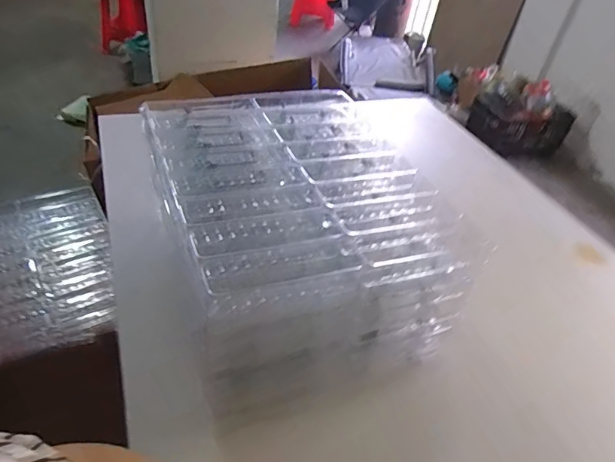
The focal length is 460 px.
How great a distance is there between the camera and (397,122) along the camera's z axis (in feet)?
4.307

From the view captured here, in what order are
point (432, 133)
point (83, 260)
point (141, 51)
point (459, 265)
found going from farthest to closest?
point (141, 51) > point (432, 133) > point (83, 260) > point (459, 265)

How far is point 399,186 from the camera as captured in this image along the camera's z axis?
25.40 inches

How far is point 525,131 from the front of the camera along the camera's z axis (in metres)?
2.545

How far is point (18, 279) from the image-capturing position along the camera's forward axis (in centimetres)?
96.0

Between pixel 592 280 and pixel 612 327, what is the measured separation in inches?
3.53

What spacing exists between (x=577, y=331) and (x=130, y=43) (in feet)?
8.171

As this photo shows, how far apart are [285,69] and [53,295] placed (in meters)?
1.378

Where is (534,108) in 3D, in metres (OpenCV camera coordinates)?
(1.226, -0.659, 2.526)

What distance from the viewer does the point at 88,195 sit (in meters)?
1.106

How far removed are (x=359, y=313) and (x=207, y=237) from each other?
7.55 inches

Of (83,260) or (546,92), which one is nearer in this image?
(83,260)

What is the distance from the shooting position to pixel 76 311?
0.879 m

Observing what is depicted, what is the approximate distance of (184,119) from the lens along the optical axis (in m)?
0.700

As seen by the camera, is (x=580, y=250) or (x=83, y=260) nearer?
(x=580, y=250)

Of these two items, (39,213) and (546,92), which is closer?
(39,213)

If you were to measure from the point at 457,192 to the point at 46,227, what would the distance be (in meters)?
1.054

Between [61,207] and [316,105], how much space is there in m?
0.667

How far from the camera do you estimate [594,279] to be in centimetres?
79.7

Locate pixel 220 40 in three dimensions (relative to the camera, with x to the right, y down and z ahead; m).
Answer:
(-0.320, -0.696, 1.701)

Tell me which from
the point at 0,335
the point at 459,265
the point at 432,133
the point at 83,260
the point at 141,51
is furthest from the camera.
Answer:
the point at 141,51

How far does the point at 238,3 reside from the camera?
154.1cm

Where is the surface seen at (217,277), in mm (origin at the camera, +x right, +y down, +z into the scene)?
(-95, 49, 481)
